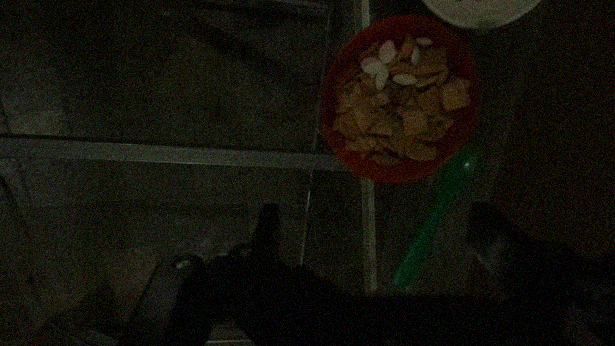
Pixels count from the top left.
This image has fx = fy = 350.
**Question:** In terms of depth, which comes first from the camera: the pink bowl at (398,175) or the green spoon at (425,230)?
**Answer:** pink bowl

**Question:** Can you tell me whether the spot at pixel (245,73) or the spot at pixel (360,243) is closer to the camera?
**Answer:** spot at pixel (245,73)

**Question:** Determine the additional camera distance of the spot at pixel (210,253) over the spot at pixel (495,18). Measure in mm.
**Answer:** 952

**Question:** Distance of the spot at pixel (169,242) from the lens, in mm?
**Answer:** 1144

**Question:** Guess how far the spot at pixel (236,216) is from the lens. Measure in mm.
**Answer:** 1149

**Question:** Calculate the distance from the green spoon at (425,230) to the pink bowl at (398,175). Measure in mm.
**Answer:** 118

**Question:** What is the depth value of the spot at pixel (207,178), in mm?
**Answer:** 1090

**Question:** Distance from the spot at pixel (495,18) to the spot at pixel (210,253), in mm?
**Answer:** 1116

